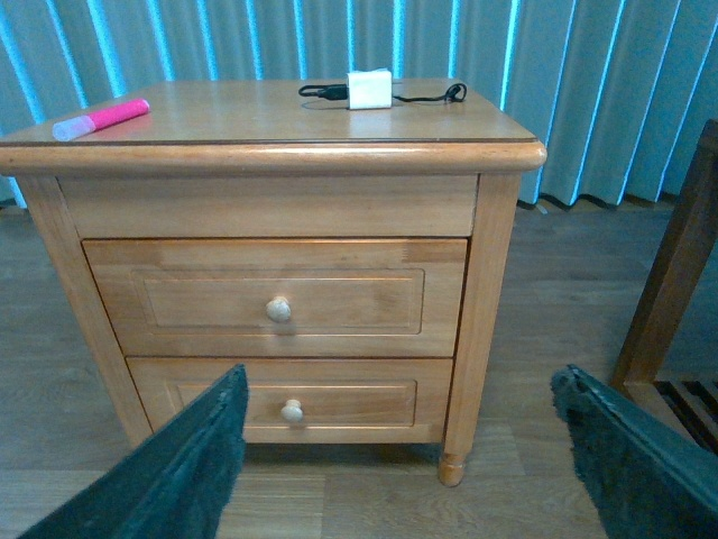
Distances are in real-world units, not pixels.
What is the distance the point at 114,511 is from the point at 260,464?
66.7 centimetres

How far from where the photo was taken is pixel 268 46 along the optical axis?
1.296 meters

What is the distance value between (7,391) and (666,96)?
5.826ft

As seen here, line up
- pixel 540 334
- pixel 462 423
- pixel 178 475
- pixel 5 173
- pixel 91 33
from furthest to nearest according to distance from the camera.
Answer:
pixel 91 33, pixel 540 334, pixel 462 423, pixel 5 173, pixel 178 475

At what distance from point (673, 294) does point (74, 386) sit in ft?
3.287

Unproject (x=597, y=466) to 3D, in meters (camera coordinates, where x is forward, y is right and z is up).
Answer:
(0.085, 0.046, -0.037)

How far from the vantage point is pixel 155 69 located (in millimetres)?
1281

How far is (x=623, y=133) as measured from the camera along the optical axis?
4.430 feet

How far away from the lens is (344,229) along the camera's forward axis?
0.413 metres

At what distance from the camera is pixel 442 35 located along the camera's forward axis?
4.183ft

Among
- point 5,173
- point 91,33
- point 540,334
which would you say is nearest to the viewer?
point 5,173

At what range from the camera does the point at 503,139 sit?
0.373 meters

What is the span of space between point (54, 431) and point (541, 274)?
1.057 m

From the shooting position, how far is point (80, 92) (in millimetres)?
1303

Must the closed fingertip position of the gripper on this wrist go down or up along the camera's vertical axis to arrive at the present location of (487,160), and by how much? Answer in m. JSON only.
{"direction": "up", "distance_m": 0.118}

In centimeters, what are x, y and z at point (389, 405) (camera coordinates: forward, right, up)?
(53.6, 3.6, -15.7)

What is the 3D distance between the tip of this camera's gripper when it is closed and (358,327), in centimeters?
37.2

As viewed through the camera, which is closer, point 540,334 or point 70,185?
point 70,185

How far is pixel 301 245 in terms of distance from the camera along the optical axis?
1.381ft

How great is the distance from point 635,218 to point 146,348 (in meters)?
1.441

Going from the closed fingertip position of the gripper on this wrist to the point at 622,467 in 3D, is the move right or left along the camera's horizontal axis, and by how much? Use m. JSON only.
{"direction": "right", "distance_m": 0.039}

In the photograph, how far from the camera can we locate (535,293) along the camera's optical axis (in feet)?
3.391

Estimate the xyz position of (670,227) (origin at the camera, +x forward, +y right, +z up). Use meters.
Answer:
(0.608, 0.427, 0.066)

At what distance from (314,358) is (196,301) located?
0.459 ft

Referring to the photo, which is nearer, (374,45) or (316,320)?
(316,320)

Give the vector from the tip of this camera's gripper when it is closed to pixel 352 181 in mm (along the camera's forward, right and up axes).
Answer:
(287, -14, 104)

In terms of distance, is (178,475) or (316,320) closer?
(178,475)
